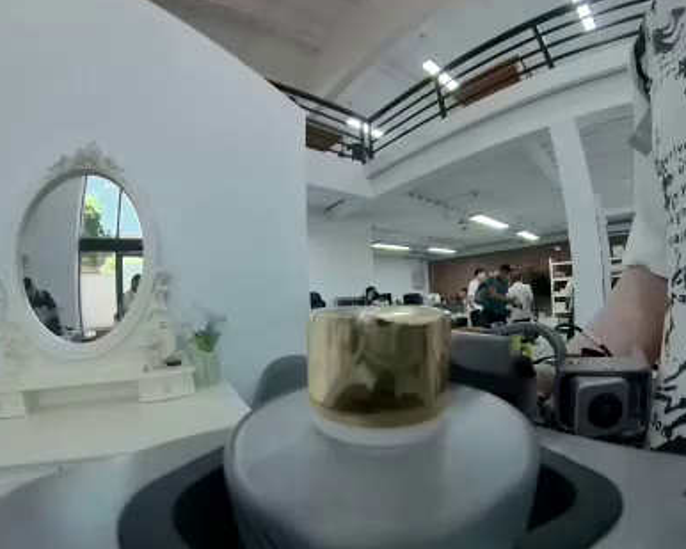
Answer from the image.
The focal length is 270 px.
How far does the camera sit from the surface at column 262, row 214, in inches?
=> 46.6 in
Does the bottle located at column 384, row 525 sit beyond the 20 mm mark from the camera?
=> Yes
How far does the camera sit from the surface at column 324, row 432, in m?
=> 0.073 m
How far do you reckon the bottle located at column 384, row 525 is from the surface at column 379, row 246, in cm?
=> 462.8 cm
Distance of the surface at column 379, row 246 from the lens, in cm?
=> 459.8 cm
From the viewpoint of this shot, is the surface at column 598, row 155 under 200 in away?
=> Yes
